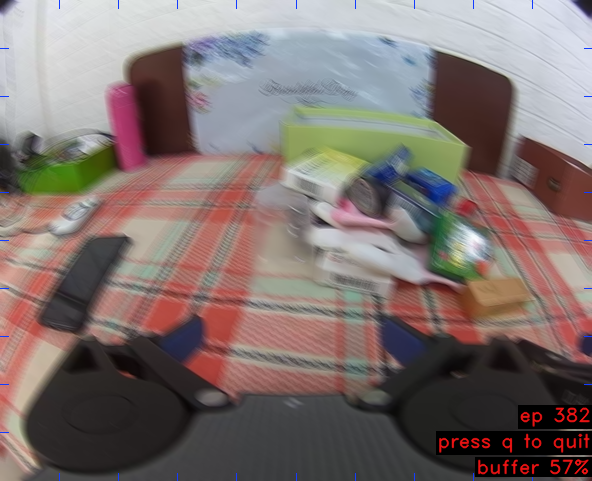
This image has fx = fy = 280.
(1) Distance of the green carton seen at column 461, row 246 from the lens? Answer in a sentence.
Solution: The green carton seen at column 461, row 246 sits about 22.5 centimetres away.
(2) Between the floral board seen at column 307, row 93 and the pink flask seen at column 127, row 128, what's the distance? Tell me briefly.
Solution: approx 37.4 centimetres
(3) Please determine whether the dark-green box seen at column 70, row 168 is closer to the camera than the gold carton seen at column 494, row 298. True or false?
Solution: false
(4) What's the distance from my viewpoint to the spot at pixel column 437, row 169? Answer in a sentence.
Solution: Its depth is about 35.3 centimetres.
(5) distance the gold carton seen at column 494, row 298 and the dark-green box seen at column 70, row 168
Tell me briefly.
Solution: approx 67.0 centimetres
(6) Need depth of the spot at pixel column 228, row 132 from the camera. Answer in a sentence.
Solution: I'd say 51.5 centimetres.
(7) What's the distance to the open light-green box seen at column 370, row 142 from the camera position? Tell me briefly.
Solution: About 34.8 centimetres from the camera.
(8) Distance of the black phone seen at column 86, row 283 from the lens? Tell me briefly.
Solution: 22.5 centimetres or so.
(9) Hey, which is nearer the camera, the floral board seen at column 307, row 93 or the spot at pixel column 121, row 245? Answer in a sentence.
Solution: That's the spot at pixel column 121, row 245.
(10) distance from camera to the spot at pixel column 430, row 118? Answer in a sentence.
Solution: It's about 44.6 centimetres away.
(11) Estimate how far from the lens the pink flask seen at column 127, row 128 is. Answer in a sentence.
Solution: Its depth is about 45.6 centimetres.
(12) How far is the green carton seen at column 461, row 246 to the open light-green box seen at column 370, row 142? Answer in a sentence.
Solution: It comes to 19.7 centimetres.
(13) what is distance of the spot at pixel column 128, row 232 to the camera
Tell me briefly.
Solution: Roughly 30.8 centimetres.
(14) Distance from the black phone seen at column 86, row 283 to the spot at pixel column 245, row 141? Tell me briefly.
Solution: ~41.3 centimetres
